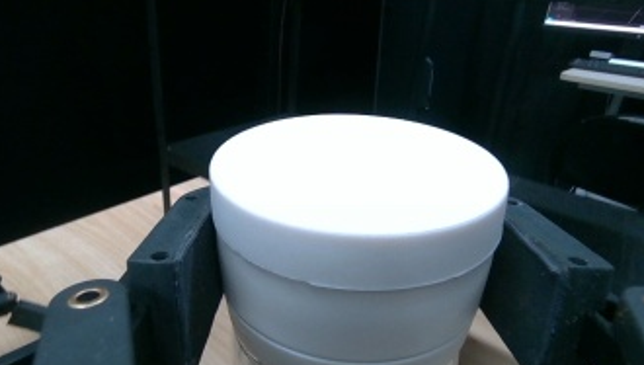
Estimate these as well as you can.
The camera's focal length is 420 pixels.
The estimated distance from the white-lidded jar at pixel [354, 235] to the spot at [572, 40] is 2225 mm.
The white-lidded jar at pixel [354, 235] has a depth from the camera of 60 mm.
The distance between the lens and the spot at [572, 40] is 1892 mm.
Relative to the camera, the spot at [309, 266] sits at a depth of 62 mm.
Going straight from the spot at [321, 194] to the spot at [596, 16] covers 2004 mm.
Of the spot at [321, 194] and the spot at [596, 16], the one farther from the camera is the spot at [596, 16].
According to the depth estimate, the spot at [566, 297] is 69 mm from the camera.
